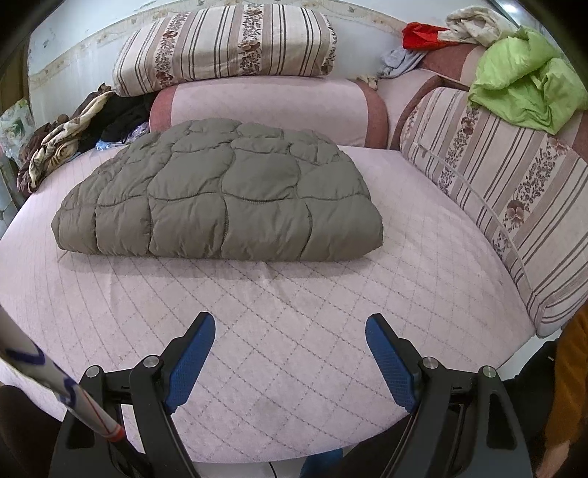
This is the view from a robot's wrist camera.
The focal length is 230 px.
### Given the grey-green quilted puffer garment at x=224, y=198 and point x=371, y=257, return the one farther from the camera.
Point x=371, y=257.

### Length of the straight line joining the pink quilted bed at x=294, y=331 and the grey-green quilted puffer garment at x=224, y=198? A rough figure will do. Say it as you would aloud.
Seven inches.

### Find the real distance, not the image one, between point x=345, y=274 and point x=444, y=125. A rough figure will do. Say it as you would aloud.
Twenty-three inches.

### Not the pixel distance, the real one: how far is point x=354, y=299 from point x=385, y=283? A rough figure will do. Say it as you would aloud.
Two inches.

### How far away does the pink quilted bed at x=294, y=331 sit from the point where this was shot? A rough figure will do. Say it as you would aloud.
Nine inches.

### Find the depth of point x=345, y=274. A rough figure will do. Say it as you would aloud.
Twelve inches.

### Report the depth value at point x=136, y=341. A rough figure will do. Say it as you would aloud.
Eight inches.

